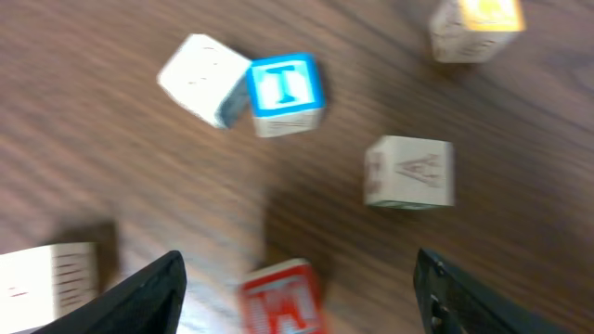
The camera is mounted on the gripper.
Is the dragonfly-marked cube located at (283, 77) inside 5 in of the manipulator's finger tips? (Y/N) Y
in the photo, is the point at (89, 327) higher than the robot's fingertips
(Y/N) N
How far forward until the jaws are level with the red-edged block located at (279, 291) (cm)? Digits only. 1.7
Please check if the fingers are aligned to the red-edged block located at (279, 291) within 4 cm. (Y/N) Y
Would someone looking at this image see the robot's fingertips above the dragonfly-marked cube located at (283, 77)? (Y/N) N
